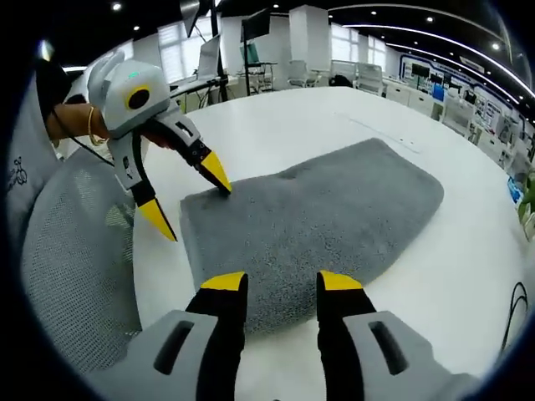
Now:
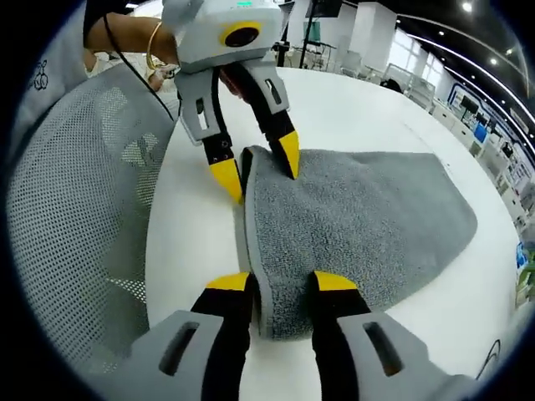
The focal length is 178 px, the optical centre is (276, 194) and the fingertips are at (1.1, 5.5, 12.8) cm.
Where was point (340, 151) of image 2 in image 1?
[269, 174]
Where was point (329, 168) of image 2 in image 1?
[257, 193]
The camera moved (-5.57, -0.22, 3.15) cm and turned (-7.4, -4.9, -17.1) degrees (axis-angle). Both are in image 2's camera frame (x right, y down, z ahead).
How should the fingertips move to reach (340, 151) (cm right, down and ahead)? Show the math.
Match in image 1: (269, 174)
Lens distortion: too large to triangulate
Estimated depth ≈ 21.1 cm
Right of the camera ≈ 8.1 cm
Down from the camera ≈ -5.5 cm
Offset = (right, down, depth) - fingertips = (8.1, -5.5, 21.1) - (1.1, 5.5, 12.8) = (7.0, -11.0, 8.3) cm
Would closing now pinch that exact spot? no
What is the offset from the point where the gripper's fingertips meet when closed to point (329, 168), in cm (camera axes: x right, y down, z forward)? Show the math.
Match in image 1: (257, 193)
Lens distortion: small
With the camera's turn undone = (257, 193) rotated by (7.4, 4.9, 17.1) degrees = (277, 167)
Shift in x = 277 - 329 = -52 px
Pixels from centre = 277 - 276 = 1 px
Depth = (focal length × move right - pixels from centre × move ahead) / shift = (178 × (-5.57) - 1 × 3.15) / (-52) = (-991.46 - 3.15) / (-52) = -994.61 / (-52) = 19.1 cm
Right of the camera ≈ 5.9 cm
Down from the camera ≈ -2.9 cm
Offset = (right, down, depth) - fingertips = (5.9, -2.9, 19.1) - (1.1, 5.5, 12.8) = (4.8, -8.4, 6.3) cm
Would closing now pinch that exact spot? no
